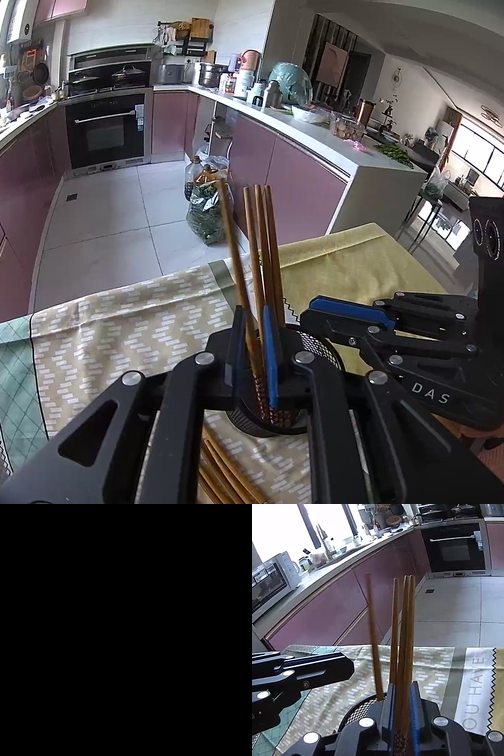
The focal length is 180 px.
What's the camera depth reading for the surface at <296, 630>? In m, please. A rough figure will do. Looks like 0.8 m.
Find which of the surface at <387, 584> and the surface at <263, 614> lies farther from the camera. It's the surface at <387, 584>.
Check if the surface at <485, 582> is closer to camera than the surface at <320, 688>. No
what is distance of the surface at <423, 589> to the camera
In m, please. A rough figure will do. Roughly 2.2 m from the viewpoint.
